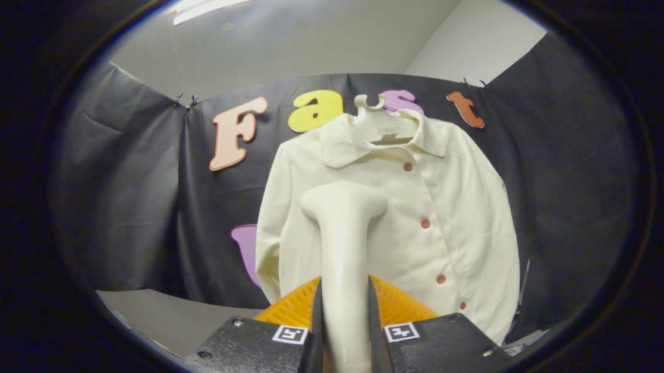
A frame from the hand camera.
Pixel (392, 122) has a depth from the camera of 33.5 cm.
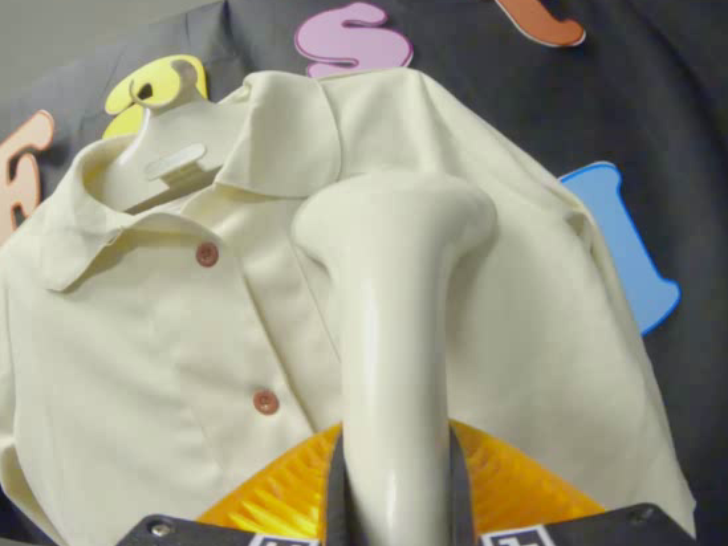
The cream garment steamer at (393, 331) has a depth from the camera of 13.6 cm.
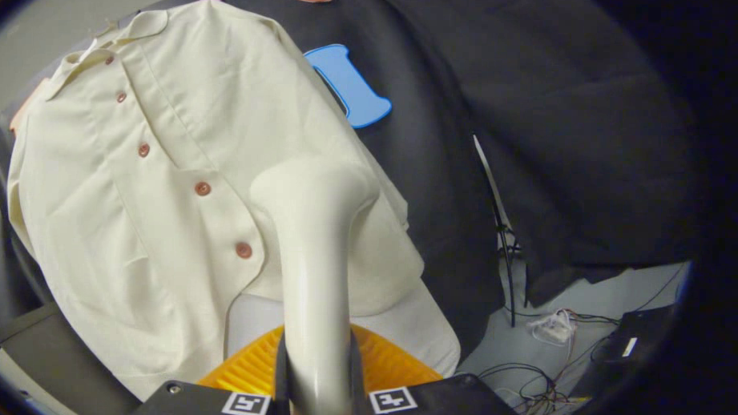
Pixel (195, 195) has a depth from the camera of 19.8 cm.
